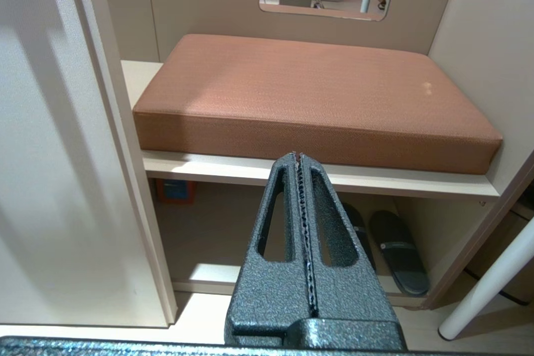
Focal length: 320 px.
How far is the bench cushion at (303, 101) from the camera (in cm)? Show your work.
Real size ≈ 66.9 cm
Edges: (145, 89), (483, 115)
Size in the image = √((483 - 145)² + (115 - 89)²) = 339 px
Distance from the camera = focal length × real size / size in the image = 320 × 66.9 / 339 = 63.2 cm
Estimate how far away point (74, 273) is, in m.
0.64
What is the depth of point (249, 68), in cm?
72.2
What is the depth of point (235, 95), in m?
0.62
